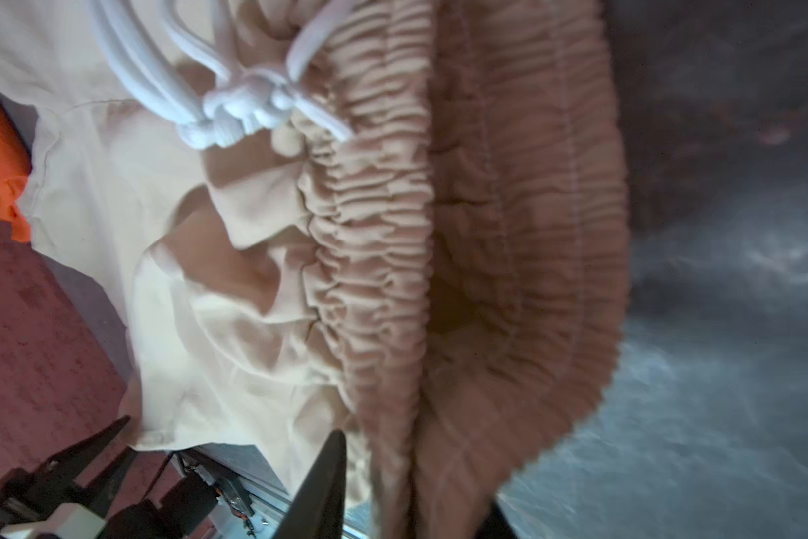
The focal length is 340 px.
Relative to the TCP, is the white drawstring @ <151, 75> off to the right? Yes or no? No.
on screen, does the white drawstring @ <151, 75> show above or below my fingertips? The white drawstring @ <151, 75> appears above the fingertips in the shot.
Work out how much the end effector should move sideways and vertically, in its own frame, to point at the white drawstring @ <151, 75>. Go 56 mm to the left and 89 mm up.
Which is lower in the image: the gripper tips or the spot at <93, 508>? In the image, the spot at <93, 508> appears lower than the gripper tips.
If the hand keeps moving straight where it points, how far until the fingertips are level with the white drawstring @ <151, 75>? Still 31 mm.
